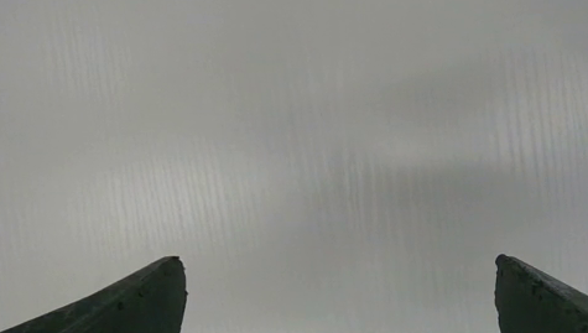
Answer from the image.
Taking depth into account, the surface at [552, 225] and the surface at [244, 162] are 15 cm apart.
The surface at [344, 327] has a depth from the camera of 26 cm.
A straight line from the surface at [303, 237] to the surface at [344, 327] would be 5 cm long.
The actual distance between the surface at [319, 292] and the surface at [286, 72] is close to 11 cm.
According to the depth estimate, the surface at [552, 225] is 24 cm from the camera.
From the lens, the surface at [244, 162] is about 27 cm away.
